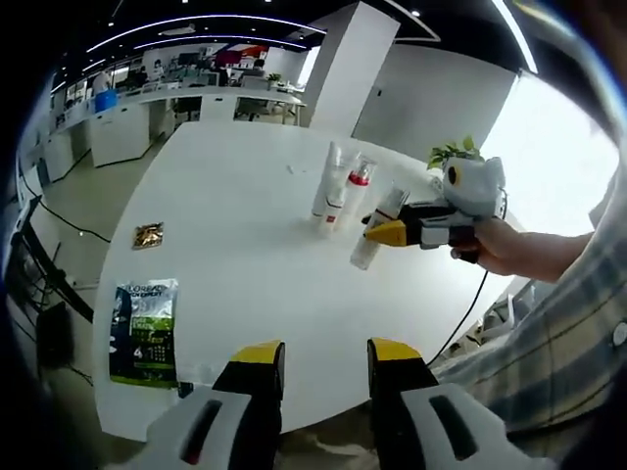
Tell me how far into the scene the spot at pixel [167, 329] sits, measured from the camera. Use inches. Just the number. 7.7
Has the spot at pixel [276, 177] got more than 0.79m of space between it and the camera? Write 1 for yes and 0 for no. 0
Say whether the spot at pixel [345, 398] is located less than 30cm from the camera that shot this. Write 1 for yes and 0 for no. 1
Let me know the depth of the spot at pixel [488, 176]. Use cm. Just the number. 16.9
